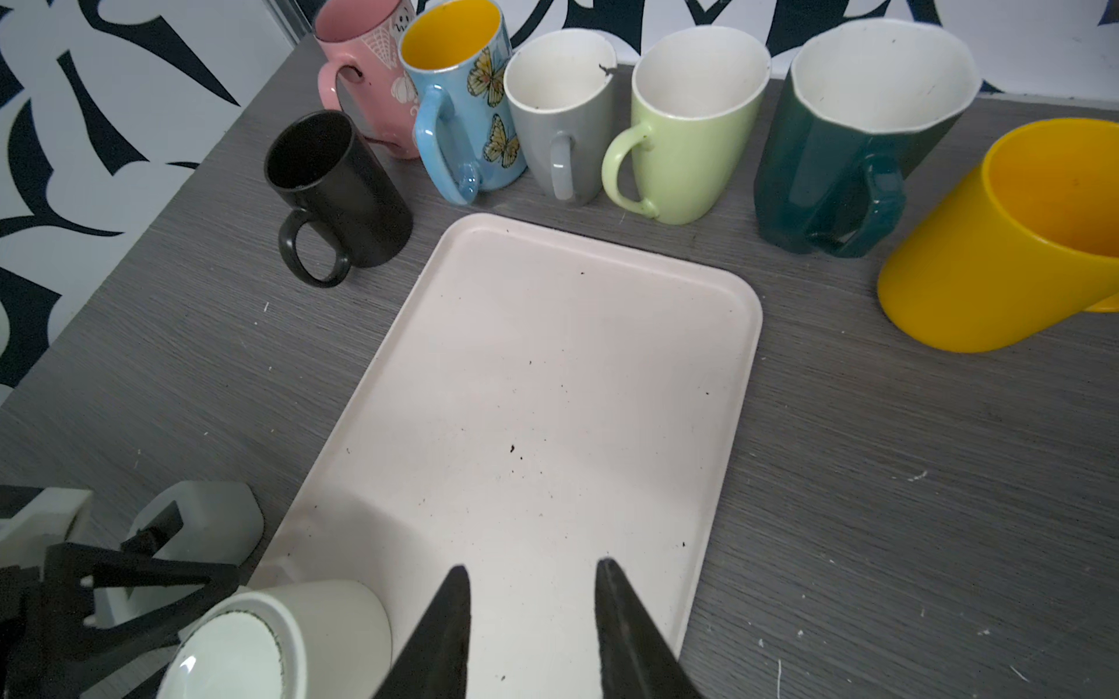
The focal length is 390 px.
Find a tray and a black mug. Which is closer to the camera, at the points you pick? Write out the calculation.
Tray: pixel (526, 449), depth: about 28.1 cm
Black mug: pixel (367, 219), depth: about 33.6 cm
Compare the depths: 28.1 < 33.6
Answer: tray
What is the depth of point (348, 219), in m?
0.327
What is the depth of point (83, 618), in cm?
17.8
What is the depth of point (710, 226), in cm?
32.3
